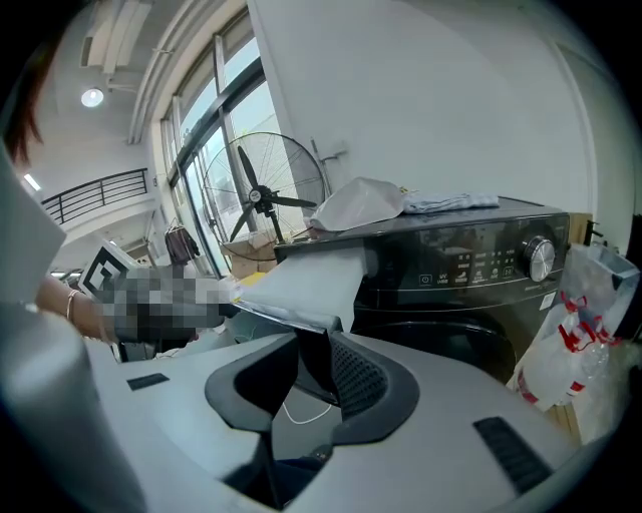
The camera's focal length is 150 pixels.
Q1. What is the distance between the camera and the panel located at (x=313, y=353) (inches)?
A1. 4.1 in

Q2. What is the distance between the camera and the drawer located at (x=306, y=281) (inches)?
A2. 7.6 in

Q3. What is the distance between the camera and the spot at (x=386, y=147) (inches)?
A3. 27.4 in

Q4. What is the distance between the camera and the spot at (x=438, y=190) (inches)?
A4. 26.3 in

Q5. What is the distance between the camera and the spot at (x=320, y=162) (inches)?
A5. 33.9 in

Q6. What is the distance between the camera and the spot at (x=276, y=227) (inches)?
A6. 38.0 in

